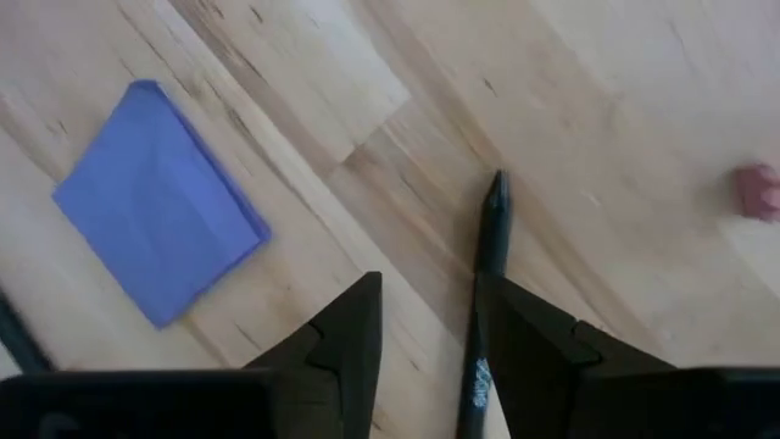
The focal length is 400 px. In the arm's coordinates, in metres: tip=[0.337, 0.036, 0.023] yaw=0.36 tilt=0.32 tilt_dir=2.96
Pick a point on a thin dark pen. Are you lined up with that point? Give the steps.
Thin dark pen: pixel (492, 240)
Going straight down, the gripper lands at: (449, 258)
Error right in the image ≈ 0.014 m
Error up in the image ≈ 0.009 m
Image right, in the arm's axes = (cos(yaw), sin(yaw)) = (cos(0.36), sin(0.36)) = (0.936, 0.352)
Image up, in the arm's axes = (-sin(yaw), cos(yaw)) = (-0.352, 0.936)
Move = error right * image right + error up * image up = 0.014 * (0.936, 0.352) + 0.009 * (-0.352, 0.936) = (0.010, 0.013) m
Target = tip + move = (0.337, 0.036) + (0.010, 0.013) = (0.347, 0.049) m
Length of the move = sqrt(0.010^2 + 0.013^2) = 0.016 m
Lined up (within 0.02 m)? 0.016 < 0.02, so yes
